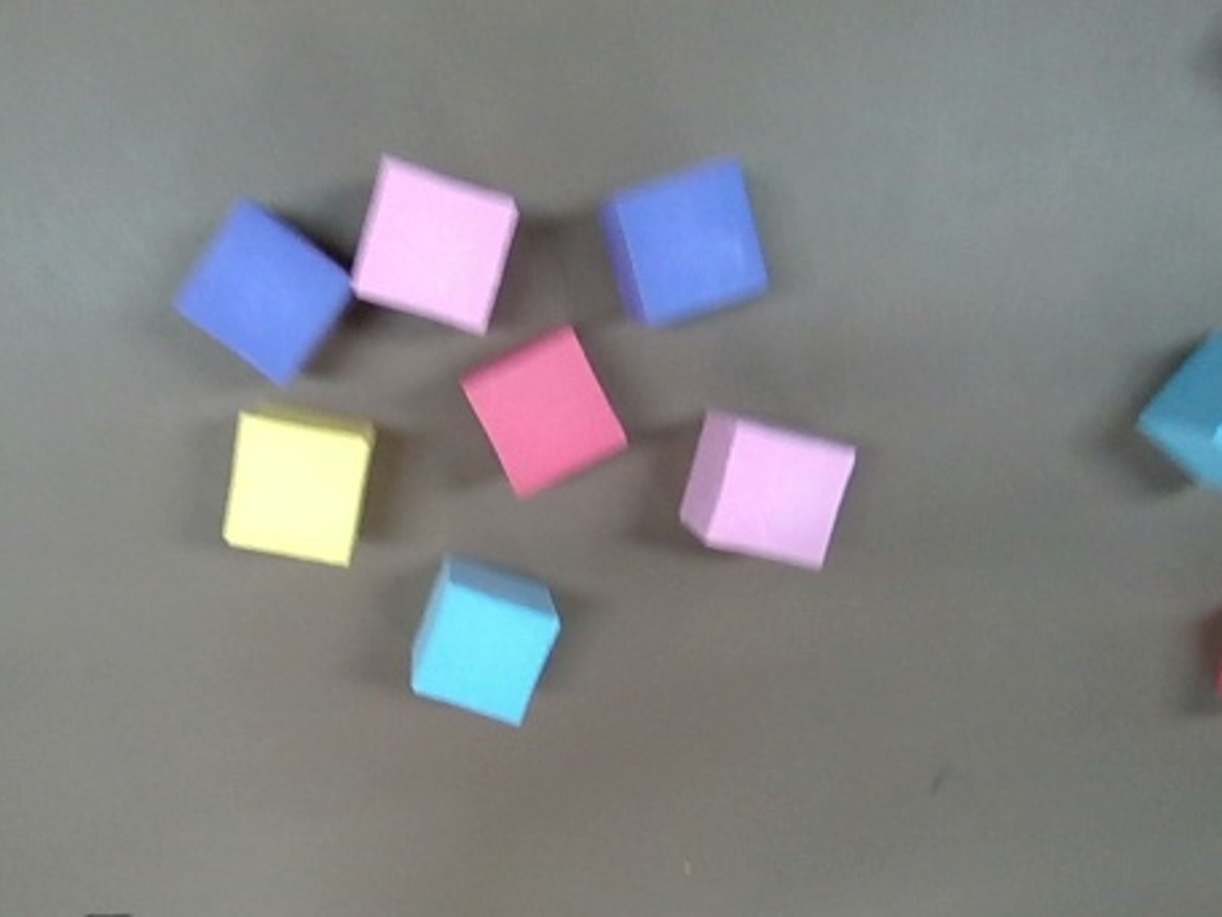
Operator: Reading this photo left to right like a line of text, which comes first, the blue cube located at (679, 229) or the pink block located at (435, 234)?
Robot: The pink block.
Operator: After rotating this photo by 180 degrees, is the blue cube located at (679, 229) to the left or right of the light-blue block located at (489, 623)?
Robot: Left.
